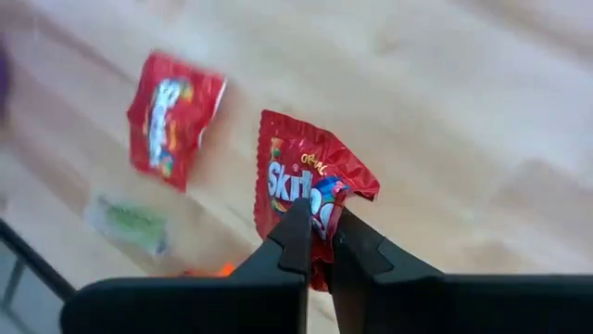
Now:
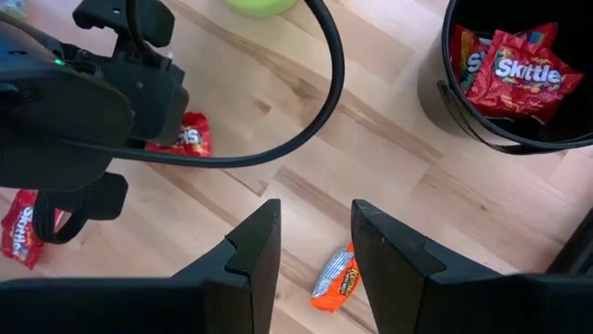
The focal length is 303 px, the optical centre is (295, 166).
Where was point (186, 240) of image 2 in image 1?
[493, 129]
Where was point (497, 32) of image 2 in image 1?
out of view
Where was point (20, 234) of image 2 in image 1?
[159, 130]
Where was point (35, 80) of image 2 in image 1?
moved
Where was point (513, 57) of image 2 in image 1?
out of view
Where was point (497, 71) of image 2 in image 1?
out of view
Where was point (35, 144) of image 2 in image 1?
moved
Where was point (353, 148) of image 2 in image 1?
out of view
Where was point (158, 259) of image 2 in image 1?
[422, 172]
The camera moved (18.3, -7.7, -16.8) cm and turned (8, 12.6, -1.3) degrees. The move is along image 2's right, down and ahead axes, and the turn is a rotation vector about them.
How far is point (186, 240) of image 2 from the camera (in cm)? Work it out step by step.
Match in image 1: (493, 129)
Lens distortion: small
Corrected for the turn = (493, 129) rotated by (-8, -12.6, 1.3) degrees = (408, 177)
Disparity in x = 408 − 186 = 222 px
Pixels from centre = 408 − 295 = 113 px
Depth = (focal length × move right − pixels from centre × move ahead) / disparity = (303 × 18.3 − 113 × (-16.8)) / 222 = (5544.9 − (-1898.4)) / 222 = 7443.3 / 222 = 33.5 cm
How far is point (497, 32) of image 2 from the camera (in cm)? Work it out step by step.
Match in image 1: out of view, so can't triangulate
Depth ≈ 24.9 cm
